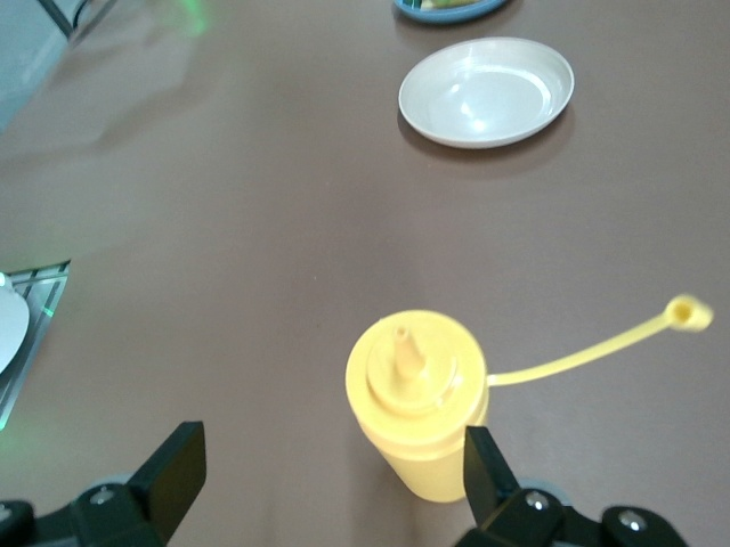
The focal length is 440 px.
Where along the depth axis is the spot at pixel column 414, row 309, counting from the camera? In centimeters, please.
39.3 centimeters
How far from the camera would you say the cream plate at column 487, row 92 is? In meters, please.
0.536 meters
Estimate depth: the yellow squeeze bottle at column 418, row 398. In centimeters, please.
17.2 centimeters
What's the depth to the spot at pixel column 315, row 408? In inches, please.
14.3 inches
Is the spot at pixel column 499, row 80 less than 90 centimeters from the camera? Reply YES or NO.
YES
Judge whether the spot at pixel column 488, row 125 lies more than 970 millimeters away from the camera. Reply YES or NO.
NO
